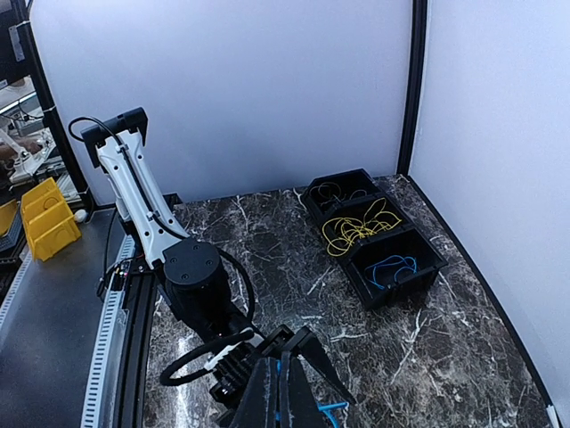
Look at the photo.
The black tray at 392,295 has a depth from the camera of 52 cm.
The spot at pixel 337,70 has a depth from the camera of 73 cm.
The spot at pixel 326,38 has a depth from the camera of 67 cm.
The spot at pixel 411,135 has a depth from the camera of 85 cm.
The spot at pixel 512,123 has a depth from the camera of 44 cm.
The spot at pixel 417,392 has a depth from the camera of 41 cm.
